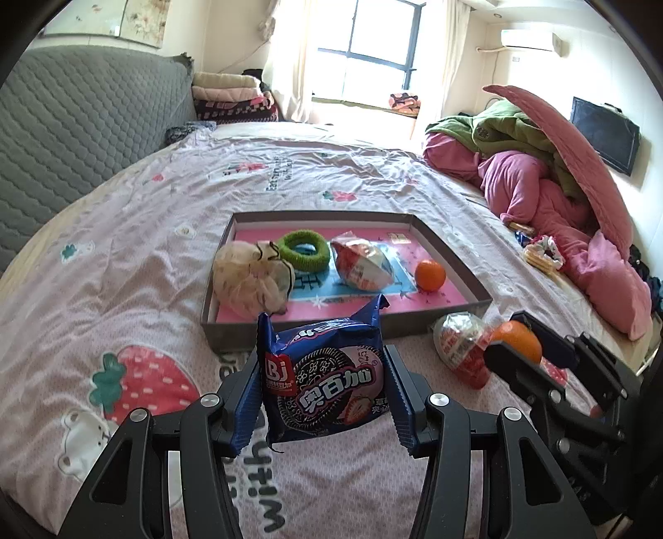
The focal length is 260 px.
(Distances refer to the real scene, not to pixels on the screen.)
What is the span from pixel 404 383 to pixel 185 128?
1461mm

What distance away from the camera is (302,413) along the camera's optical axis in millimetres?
99

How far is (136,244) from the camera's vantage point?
0.30 m

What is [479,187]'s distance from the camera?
81.8 cm

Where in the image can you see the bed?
(124, 257)

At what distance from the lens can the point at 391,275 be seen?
265mm

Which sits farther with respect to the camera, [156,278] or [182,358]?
[156,278]

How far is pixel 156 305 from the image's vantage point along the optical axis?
24.4 centimetres

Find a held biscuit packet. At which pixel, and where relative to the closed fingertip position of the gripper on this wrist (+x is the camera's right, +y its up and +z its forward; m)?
(327, 386), offset (0.000, -0.008, -0.030)

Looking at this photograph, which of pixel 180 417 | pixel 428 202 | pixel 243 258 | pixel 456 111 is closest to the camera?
pixel 180 417

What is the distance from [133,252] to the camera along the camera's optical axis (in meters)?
0.29

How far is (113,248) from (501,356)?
0.47 metres

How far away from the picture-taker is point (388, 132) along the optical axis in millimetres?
2602

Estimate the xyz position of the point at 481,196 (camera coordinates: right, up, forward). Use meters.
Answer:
(0.544, 0.311, 0.747)

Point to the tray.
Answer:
(451, 257)

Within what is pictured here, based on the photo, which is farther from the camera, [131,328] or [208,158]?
[208,158]

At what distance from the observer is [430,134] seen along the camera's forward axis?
947 millimetres

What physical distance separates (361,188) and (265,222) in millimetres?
293

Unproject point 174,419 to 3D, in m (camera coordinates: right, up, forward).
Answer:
(-0.052, -0.046, 0.067)

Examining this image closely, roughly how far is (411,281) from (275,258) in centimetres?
17.0
